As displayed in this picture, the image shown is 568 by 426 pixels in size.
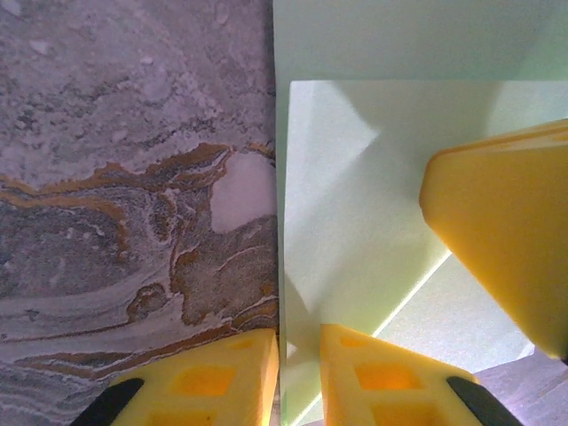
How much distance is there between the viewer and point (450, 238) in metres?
0.07

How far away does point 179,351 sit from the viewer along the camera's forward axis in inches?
3.29

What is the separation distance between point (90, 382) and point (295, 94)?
0.08m

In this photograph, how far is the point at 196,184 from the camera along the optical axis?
75 mm

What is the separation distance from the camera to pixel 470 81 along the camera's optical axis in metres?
0.09

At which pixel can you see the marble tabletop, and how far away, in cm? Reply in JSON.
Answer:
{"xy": [133, 177], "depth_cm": 7.1}

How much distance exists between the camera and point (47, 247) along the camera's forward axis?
6.9 centimetres

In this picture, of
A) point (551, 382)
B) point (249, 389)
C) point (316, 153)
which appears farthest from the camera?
point (551, 382)

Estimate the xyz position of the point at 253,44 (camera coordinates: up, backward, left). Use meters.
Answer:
(0.035, -0.072, 0.007)

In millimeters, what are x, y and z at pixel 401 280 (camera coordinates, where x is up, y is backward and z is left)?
(-19, -98, -32)

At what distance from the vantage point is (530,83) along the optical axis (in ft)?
0.31

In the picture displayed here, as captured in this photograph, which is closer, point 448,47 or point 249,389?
point 249,389

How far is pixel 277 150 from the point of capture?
0.259 feet

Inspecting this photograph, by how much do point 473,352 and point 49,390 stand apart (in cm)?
12.3

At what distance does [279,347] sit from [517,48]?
0.10 meters

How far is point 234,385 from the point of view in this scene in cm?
6.1
